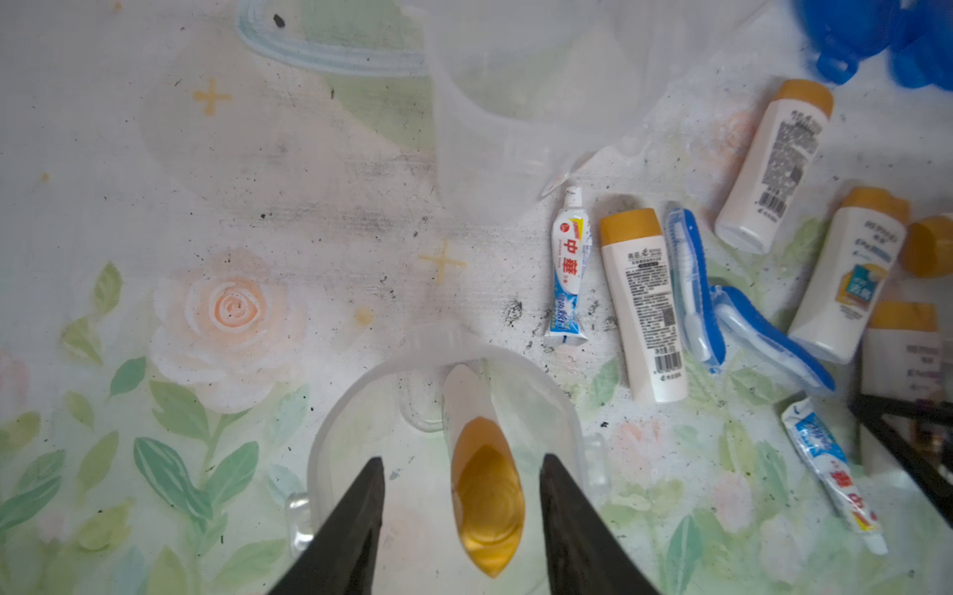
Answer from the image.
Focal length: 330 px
### how long is the white bottle at <782, 151>
A rough figure will do.
12 cm

